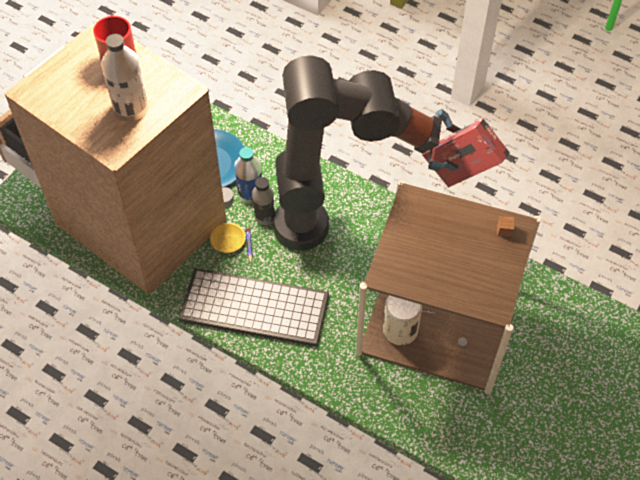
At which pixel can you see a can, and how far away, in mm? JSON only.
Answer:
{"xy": [401, 320], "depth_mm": 2021}

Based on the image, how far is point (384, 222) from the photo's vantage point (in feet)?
7.516

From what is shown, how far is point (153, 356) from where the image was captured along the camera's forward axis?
2868 mm

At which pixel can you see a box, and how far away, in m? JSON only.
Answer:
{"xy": [469, 152], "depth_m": 2.077}

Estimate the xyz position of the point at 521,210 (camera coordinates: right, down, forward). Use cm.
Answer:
(62.7, -9.2, 314.1)

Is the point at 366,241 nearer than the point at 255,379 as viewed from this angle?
Yes

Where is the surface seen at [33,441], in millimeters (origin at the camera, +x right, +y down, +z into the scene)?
(-774, 544, 2729)

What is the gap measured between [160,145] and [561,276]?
924 millimetres

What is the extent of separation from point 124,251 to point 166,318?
0.598ft

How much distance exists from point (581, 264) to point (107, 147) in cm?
168.7

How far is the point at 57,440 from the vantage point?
107.51 inches

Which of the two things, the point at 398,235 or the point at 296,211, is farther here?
the point at 296,211

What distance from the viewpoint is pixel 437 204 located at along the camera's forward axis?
6.490 feet

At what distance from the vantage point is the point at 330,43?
3527 mm

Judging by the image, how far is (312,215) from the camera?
2.194m

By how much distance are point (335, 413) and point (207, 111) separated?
0.658 m

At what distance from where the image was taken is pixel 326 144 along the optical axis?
328.3 cm

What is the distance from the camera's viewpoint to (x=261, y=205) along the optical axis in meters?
2.222
